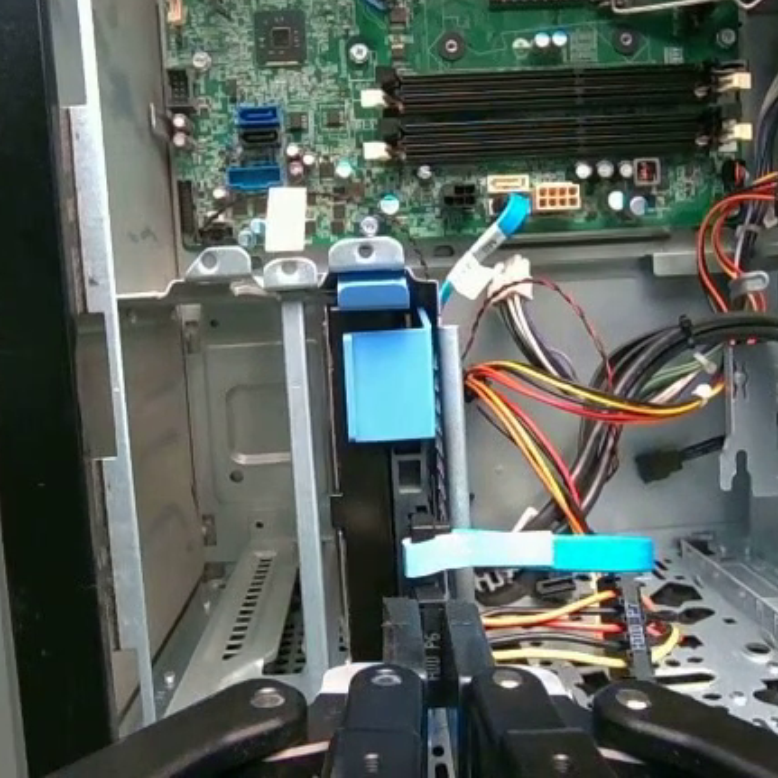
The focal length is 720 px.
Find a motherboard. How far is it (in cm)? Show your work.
Position in the image: (381, 73)
Edge pixels: (166, 81), (740, 81)
Size in the image = 740 - 166 = 574 px
Real size: about 23.3 cm
Distance = focal length * real size / size in the image = 720 * 23.3 / 574 = 29.2 cm
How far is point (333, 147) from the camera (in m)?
0.300
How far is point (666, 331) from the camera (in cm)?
27.8
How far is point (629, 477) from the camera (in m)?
0.333
